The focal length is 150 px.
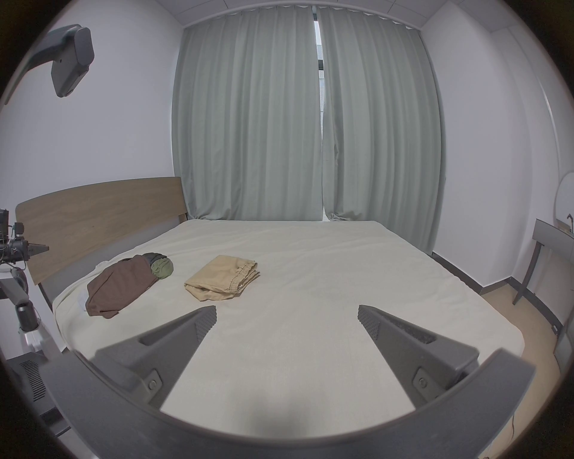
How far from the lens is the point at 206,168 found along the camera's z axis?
1.39 m

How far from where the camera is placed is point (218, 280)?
1.632ft

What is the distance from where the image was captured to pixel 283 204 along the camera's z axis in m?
1.47

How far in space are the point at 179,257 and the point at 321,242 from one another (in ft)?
2.71

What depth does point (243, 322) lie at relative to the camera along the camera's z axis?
39.2 cm

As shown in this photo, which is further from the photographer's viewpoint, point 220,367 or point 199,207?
point 199,207

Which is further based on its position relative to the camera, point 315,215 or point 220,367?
point 315,215

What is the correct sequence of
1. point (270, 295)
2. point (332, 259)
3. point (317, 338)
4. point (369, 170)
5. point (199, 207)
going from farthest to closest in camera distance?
point (199, 207) > point (369, 170) > point (332, 259) > point (270, 295) > point (317, 338)

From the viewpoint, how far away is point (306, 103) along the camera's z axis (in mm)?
1131

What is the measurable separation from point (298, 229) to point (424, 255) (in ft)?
2.87

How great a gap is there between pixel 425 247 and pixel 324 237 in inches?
54.02

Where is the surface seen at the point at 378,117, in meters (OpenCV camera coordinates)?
(0.848, -1.033, 1.089)

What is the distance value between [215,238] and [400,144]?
1777mm

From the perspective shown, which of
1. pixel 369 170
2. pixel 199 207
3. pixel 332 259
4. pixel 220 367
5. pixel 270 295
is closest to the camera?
pixel 220 367

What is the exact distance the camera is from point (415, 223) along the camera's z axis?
52.55 inches

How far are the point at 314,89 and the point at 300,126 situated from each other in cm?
38.3

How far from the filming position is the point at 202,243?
943mm

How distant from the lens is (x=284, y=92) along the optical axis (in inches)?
43.65

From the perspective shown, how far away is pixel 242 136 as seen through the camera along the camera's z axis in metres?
1.28

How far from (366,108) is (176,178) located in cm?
192.9

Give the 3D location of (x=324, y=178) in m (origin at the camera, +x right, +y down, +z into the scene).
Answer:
(0.350, -0.467, 1.347)

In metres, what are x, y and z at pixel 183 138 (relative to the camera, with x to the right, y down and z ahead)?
(-1.043, -0.933, 1.249)

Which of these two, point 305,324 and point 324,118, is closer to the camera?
point 305,324
